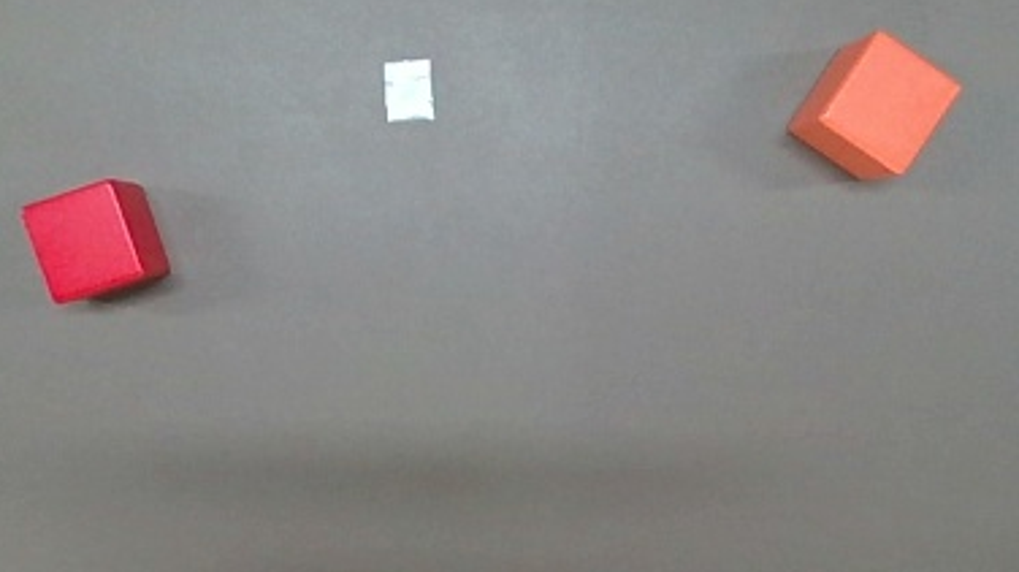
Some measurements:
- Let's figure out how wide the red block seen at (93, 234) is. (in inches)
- About 2.3 inches
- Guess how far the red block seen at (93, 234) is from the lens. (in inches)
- About 20.1 inches
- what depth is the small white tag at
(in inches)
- About 21.3 inches
